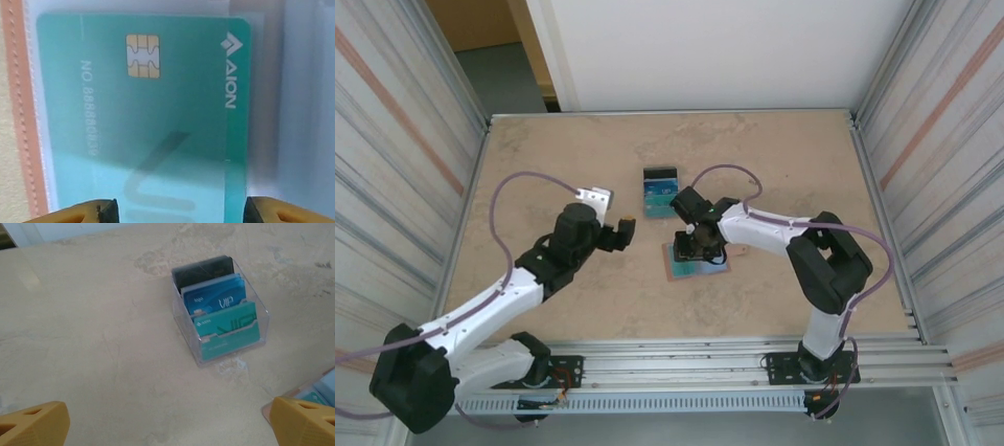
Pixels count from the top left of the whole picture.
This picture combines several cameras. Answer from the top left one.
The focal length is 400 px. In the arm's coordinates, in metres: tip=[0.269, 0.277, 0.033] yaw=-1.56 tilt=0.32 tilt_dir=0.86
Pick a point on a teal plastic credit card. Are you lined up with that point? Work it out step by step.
Teal plastic credit card: pixel (145, 135)
Where the gripper would land: (194, 186)
Offset right in the image ≈ -0.014 m
Offset up in the image ≈ 0.014 m
Image right, in the arm's axes = (cos(yaw), sin(yaw)) = (cos(-1.56), sin(-1.56)) = (0.011, -1.000)
Image up, in the arm's axes = (-sin(yaw), cos(yaw)) = (1.000, 0.011)
Move = offset right * image right + offset up * image up = -0.014 * (0.011, -1.000) + 0.014 * (1.000, 0.011) = (0.014, 0.014) m
Goal = tip + move = (0.269, 0.277) + (0.014, 0.014) = (0.283, 0.291) m
Length of the move = sqrt(0.014^2 + 0.014^2) = 0.01980 m
Lined up (within 0.02 m)? 0.01980 < 0.02, so yes
